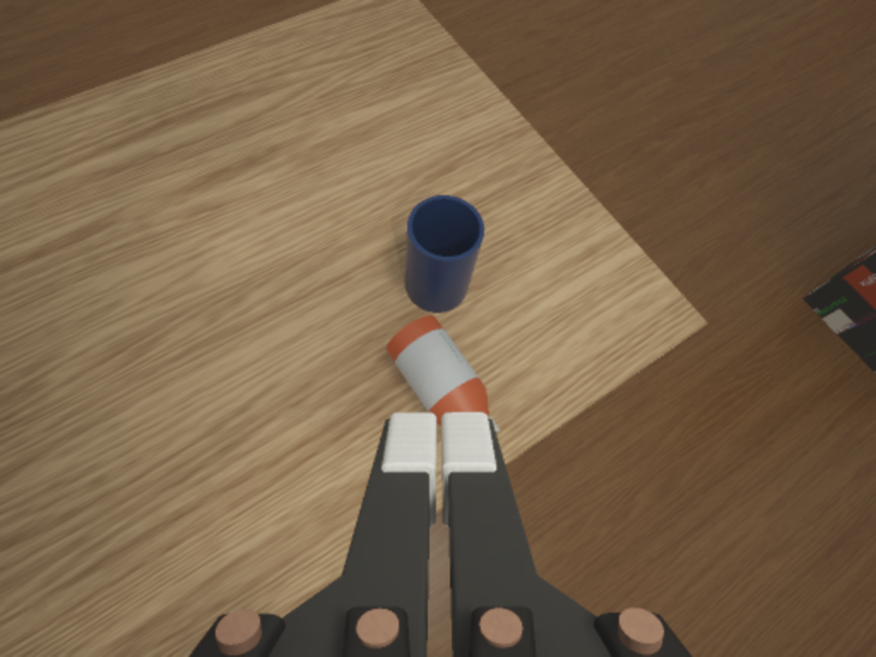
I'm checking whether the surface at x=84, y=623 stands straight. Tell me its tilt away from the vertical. Roughly 90°.
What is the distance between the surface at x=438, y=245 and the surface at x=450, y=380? Roughly 5.6 in.
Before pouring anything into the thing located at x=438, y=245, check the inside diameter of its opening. Roughly 2.1 in.
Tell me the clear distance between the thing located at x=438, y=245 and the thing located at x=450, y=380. Roughly 0.7 in.
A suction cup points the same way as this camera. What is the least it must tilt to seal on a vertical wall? Roughly 66°.
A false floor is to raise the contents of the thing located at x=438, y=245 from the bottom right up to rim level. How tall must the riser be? Roughly 3.7 in.
